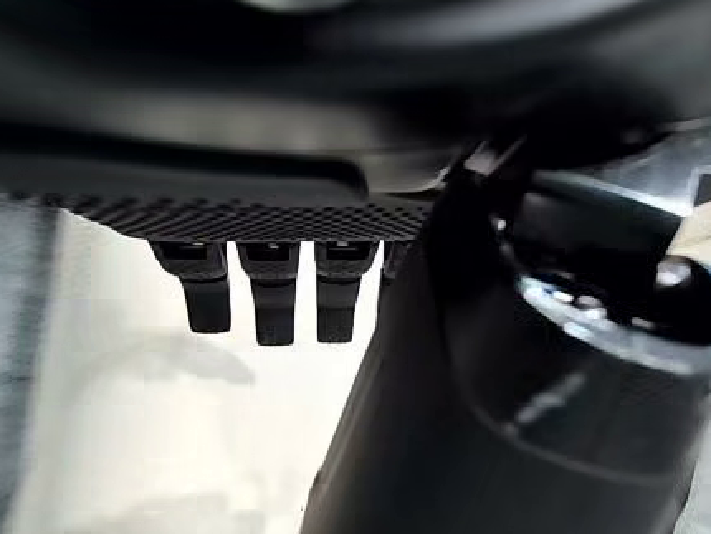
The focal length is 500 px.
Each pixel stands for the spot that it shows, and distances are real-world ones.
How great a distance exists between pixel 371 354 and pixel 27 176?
0.173 ft

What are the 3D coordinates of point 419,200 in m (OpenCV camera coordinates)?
(0.009, -0.010, 0.075)

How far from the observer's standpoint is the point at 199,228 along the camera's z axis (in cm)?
8.5

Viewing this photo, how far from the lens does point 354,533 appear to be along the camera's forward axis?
77 millimetres

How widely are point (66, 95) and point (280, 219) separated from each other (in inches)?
1.39

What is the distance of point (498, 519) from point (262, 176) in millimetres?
53

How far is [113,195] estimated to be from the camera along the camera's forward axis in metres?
0.067

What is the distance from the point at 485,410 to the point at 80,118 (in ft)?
0.188

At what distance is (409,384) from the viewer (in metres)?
0.068

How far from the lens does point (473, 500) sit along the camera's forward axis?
6.4cm

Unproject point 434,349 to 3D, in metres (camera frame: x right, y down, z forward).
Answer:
(0.010, 0.011, 0.065)

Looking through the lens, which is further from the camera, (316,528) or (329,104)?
(316,528)

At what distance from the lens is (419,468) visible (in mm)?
68

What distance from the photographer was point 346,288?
0.452 ft

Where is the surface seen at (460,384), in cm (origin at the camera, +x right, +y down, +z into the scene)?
(1.3, 1.5, 6.2)

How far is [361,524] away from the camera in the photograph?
2.99 inches

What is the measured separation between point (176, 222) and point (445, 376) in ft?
0.160

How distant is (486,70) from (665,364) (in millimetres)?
36

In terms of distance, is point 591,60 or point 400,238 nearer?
point 591,60

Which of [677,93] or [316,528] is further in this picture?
[316,528]

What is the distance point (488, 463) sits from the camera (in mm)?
62
